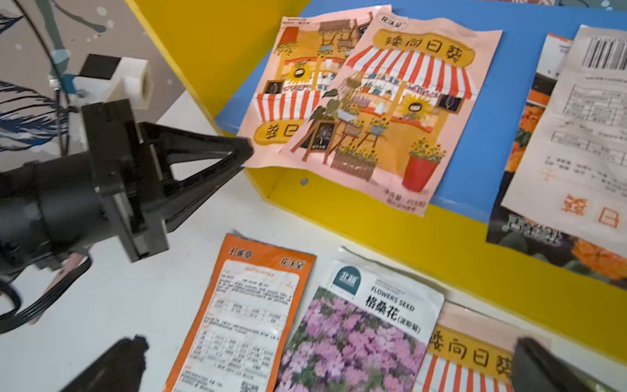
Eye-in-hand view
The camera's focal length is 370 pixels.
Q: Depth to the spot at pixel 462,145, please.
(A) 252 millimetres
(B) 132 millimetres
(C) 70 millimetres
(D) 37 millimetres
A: A
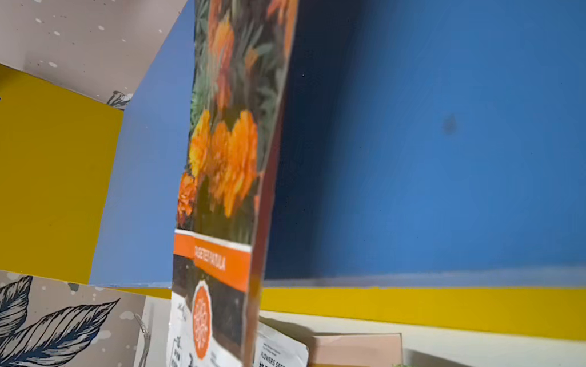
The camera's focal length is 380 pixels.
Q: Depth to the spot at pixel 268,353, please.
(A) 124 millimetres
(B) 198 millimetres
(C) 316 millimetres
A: C
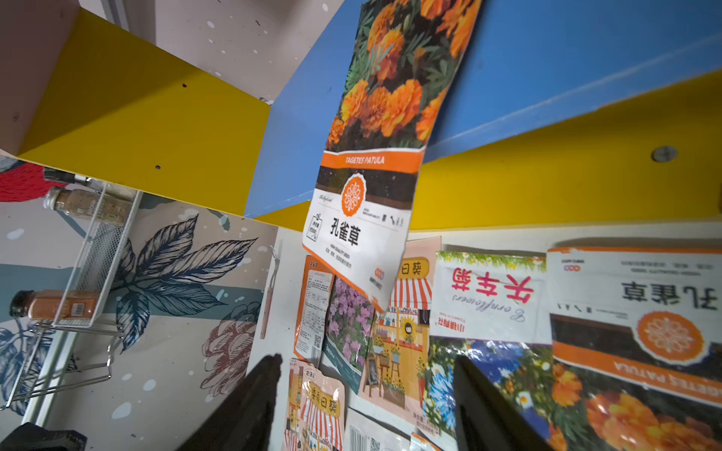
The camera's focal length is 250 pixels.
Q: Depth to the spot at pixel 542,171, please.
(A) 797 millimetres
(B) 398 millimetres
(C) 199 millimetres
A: C
